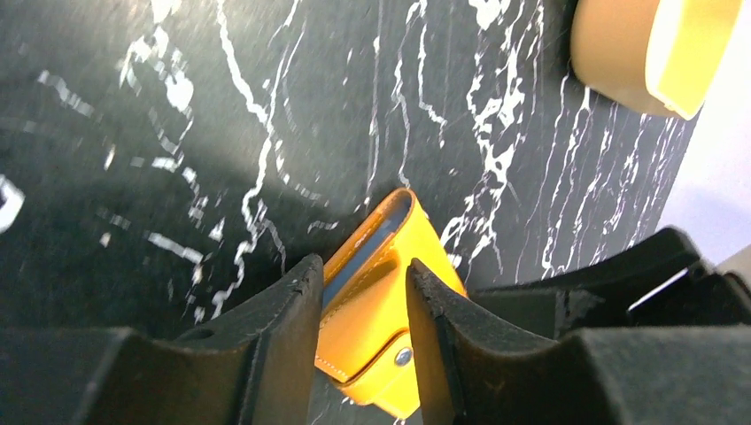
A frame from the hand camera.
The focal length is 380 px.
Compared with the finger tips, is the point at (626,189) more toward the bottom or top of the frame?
top
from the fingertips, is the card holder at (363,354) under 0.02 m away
no
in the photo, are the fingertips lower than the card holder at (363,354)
no
